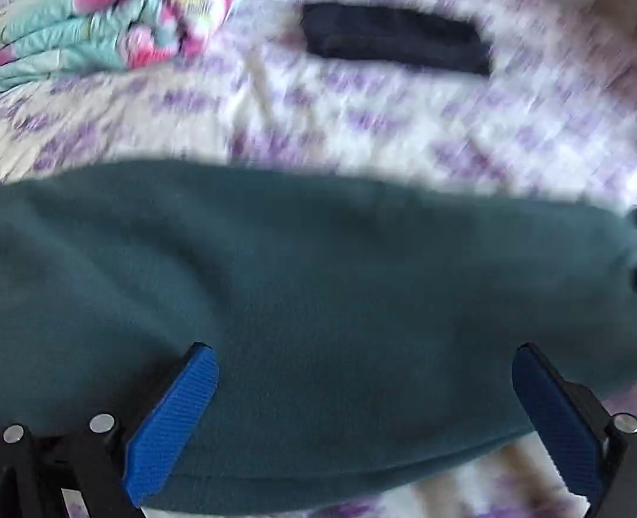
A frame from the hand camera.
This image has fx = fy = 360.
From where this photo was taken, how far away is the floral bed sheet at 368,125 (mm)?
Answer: 275 mm
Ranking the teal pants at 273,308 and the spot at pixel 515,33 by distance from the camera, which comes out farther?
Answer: the spot at pixel 515,33
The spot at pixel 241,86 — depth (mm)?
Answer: 298 mm
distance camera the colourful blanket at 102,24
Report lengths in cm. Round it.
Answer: 28 cm
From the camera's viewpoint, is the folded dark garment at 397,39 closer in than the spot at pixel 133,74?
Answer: no
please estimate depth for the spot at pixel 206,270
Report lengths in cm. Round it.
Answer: 14 cm
